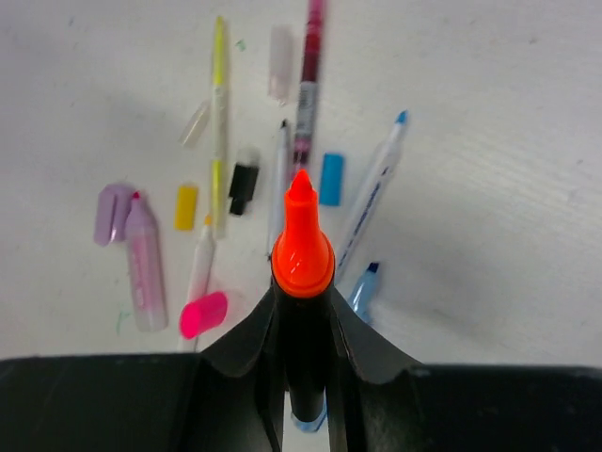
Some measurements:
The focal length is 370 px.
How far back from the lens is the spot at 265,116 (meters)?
around 0.234 m
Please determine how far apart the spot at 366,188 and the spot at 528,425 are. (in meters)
around 0.190 m
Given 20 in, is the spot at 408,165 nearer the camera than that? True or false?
true
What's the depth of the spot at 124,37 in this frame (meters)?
around 0.270 m
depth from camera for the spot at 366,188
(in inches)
around 8.5 in
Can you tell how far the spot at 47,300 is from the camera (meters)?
around 0.324 m
